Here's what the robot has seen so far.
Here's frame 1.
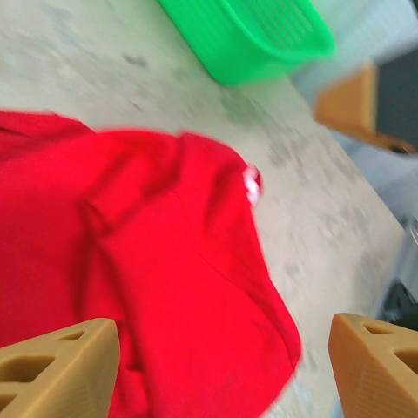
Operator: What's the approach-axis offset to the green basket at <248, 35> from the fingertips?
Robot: About 368 mm.
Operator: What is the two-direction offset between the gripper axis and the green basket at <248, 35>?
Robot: 31 mm right, 79 mm up.
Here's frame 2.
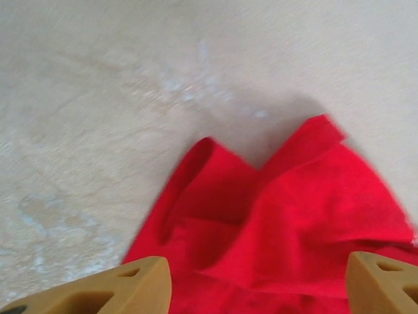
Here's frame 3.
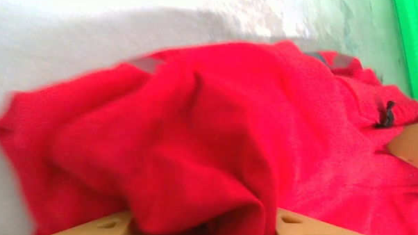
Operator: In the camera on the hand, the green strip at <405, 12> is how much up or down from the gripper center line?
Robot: 45 mm up.
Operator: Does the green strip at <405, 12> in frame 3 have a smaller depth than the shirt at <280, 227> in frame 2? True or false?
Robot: False.
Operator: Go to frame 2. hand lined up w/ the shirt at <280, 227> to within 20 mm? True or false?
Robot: False.
